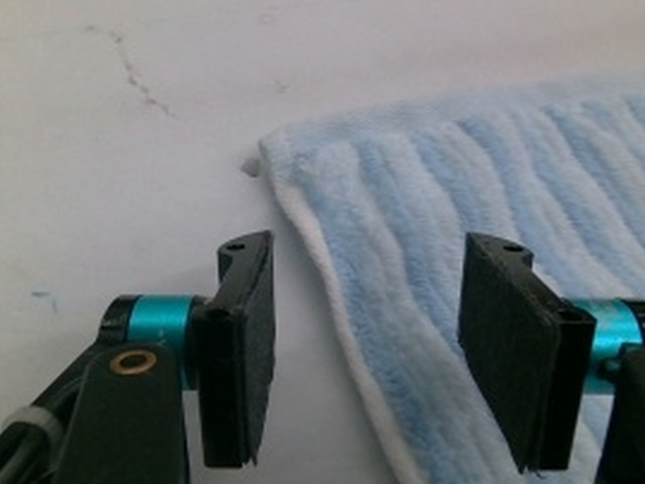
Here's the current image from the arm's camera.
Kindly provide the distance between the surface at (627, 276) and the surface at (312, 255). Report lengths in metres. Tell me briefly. 0.089 meters
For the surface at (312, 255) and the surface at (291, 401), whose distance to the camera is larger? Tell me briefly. Looks like the surface at (312, 255).
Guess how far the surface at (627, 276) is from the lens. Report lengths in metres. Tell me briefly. Somewhere near 0.145 meters.
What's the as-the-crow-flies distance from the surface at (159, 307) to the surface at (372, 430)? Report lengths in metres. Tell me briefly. About 0.055 meters.
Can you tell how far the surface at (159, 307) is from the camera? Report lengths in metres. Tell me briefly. Approximately 0.077 meters.
